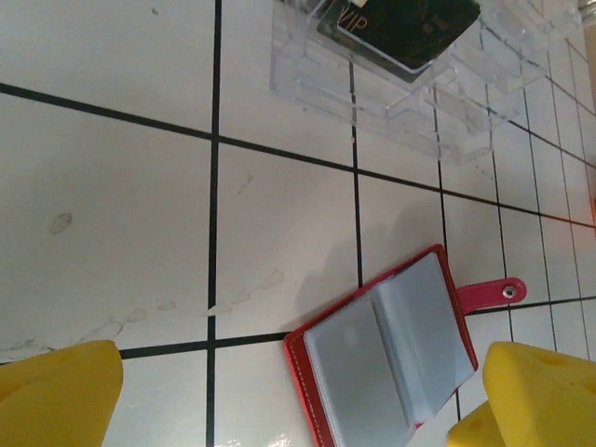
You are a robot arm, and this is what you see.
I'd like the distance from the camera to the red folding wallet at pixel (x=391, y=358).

0.23 metres, roughly.

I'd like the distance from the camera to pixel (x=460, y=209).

0.32 metres, roughly.

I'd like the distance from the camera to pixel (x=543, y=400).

0.07 metres, roughly.

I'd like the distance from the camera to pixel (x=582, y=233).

0.50 metres, roughly.

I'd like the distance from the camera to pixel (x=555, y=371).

0.07 metres, roughly.

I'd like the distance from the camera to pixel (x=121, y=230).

0.15 metres, roughly.

